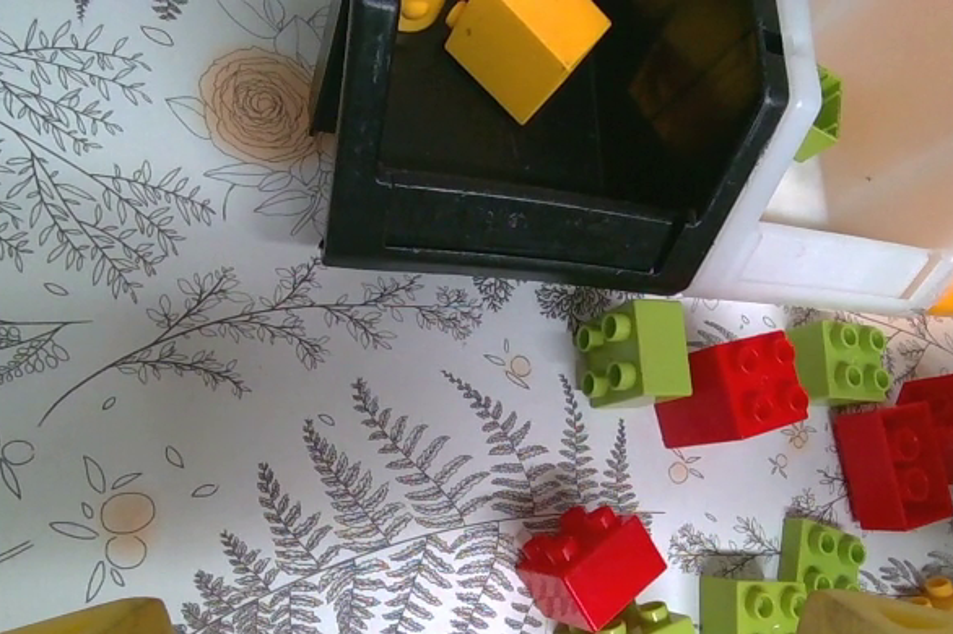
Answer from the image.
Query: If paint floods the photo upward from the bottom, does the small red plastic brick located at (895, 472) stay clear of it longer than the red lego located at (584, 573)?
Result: yes
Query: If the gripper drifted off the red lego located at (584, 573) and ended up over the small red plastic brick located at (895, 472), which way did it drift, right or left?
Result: right
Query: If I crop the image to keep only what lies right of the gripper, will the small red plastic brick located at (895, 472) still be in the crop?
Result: yes
